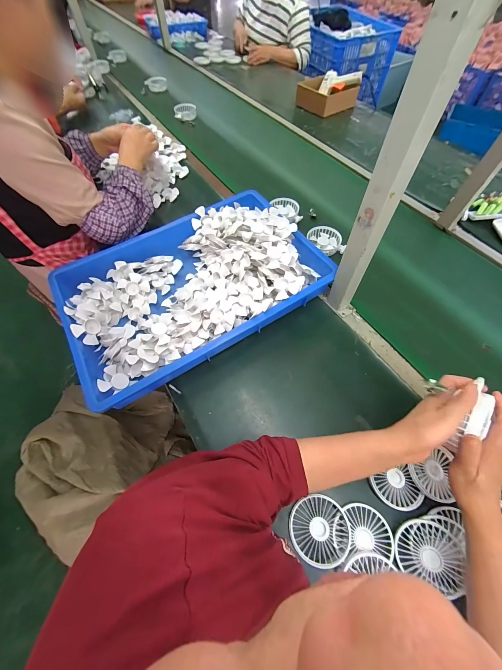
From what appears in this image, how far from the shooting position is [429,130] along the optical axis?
305mm

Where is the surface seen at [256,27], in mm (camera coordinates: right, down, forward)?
(33, -1779, 1483)

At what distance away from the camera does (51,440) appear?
899 mm

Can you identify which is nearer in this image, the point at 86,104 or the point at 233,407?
the point at 233,407

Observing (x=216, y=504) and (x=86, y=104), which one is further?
(x=86, y=104)

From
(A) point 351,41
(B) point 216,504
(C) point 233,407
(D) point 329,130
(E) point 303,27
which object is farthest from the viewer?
(A) point 351,41

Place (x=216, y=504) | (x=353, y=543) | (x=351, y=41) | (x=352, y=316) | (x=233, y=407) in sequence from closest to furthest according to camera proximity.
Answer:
(x=216, y=504), (x=353, y=543), (x=233, y=407), (x=352, y=316), (x=351, y=41)

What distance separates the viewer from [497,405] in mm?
335

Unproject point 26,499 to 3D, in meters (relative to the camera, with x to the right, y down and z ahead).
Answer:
(-0.786, 0.573, 0.895)

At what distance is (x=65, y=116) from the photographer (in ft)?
3.442

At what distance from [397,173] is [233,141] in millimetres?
901

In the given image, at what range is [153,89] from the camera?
1.224 m

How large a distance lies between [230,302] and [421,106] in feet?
1.265

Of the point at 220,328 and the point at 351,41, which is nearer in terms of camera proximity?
the point at 220,328

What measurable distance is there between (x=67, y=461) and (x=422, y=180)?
1500 mm

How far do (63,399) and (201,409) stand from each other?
103.5 centimetres

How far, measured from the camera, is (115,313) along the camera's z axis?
1.909 ft

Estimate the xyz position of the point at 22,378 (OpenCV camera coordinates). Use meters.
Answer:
(-1.217, 0.229, 1.367)

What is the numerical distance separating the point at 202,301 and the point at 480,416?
1.548ft

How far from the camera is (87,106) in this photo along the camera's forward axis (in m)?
1.090

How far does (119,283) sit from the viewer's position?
0.592 metres

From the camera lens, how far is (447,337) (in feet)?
1.840

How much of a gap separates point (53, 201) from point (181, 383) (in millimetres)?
476
